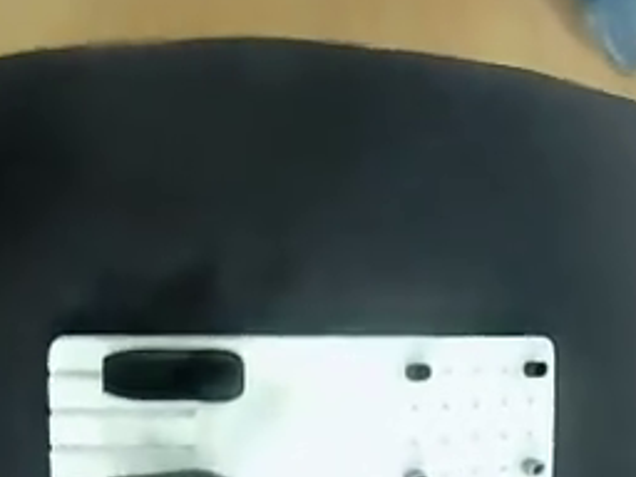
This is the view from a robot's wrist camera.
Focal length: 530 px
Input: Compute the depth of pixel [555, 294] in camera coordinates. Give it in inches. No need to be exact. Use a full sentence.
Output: Pixel [555, 294] lies at roughly 13 inches from the camera.
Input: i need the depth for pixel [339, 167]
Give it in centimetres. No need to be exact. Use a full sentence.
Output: The distance between the lens and pixel [339, 167] is 31 centimetres.
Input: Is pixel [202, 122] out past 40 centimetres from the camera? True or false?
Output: false
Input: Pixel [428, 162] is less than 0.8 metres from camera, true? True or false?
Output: true
